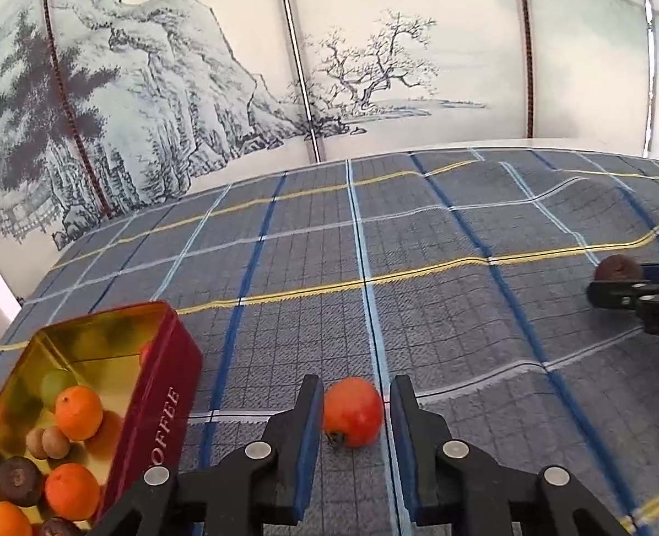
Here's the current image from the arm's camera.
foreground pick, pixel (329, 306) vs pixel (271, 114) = Pixel (329, 306)
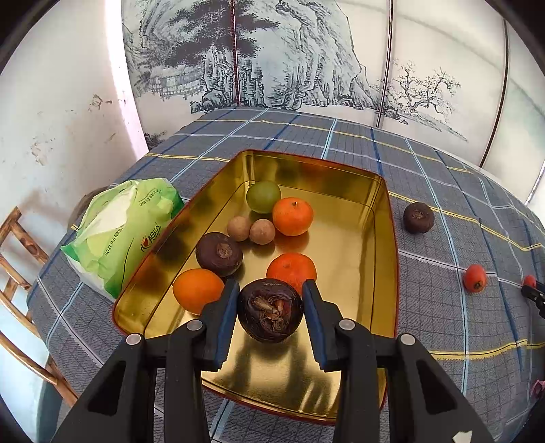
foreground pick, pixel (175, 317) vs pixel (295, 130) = Pixel (175, 317)
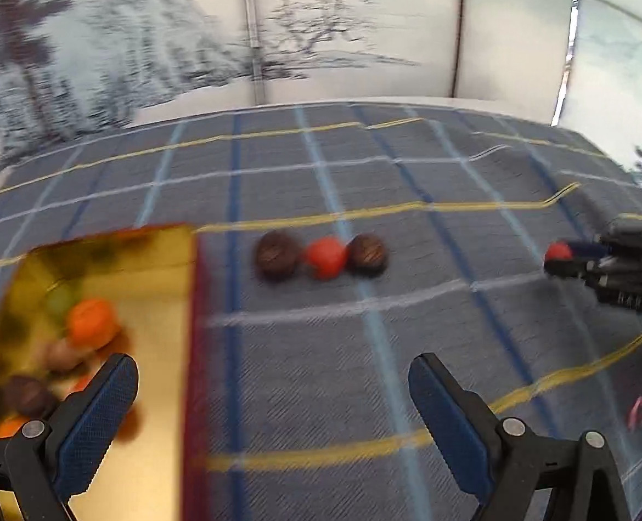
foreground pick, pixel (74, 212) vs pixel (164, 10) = Pixel (74, 212)
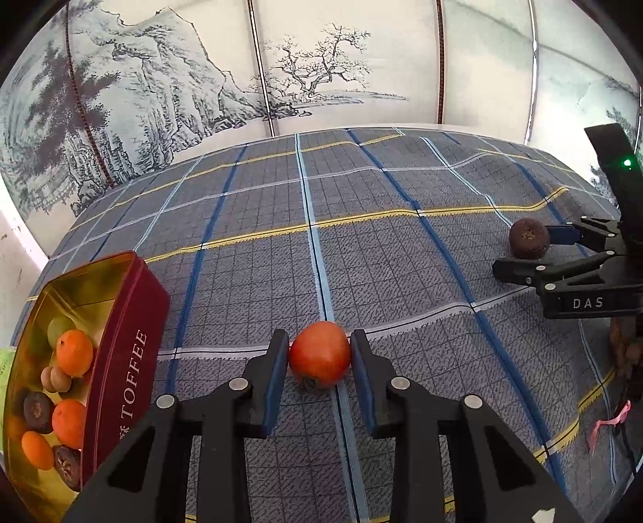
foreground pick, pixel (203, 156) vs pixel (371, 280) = Pixel (371, 280)
